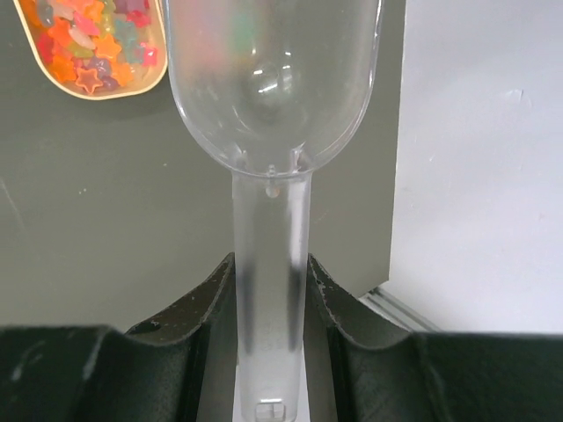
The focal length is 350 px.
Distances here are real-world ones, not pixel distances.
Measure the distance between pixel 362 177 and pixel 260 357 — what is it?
0.47 meters

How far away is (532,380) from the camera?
0.03m

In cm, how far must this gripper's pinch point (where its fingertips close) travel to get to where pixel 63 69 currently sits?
26.9

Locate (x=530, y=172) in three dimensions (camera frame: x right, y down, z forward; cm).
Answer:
(30.8, -5.1, 42.1)

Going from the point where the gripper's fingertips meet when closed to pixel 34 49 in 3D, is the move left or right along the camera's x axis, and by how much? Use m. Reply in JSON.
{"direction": "left", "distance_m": 0.181}

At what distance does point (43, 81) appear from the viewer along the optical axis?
0.981 ft

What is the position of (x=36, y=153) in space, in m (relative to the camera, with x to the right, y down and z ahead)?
(-0.226, -0.056, 0.315)

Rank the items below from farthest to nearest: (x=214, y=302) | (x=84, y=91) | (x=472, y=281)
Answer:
(x=472, y=281), (x=84, y=91), (x=214, y=302)

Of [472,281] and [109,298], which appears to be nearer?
[109,298]

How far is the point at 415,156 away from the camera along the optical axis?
1.820 ft

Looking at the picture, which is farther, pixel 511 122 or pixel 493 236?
pixel 493 236

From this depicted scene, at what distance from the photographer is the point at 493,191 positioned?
46.6cm

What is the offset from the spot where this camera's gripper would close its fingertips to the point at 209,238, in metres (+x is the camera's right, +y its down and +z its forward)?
(-0.089, 0.012, 0.298)

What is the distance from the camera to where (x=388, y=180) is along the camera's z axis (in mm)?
594

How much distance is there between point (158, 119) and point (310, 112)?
29.9 centimetres

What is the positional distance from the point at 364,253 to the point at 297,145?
1.814ft

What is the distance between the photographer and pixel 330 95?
105 mm

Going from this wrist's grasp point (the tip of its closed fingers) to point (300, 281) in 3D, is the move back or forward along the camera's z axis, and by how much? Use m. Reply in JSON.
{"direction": "back", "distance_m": 0.024}

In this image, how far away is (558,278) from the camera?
1.426 feet

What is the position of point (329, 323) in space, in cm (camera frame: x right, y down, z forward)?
(1.1, 2.5, 7.7)

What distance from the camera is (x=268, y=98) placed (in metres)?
0.10

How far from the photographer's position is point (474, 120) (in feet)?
1.50

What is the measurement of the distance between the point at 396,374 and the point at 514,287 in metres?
0.56

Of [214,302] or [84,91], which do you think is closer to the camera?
[214,302]

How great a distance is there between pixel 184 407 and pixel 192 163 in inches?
14.25

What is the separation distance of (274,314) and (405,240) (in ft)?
1.85

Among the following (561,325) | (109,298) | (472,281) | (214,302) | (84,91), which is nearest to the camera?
(214,302)
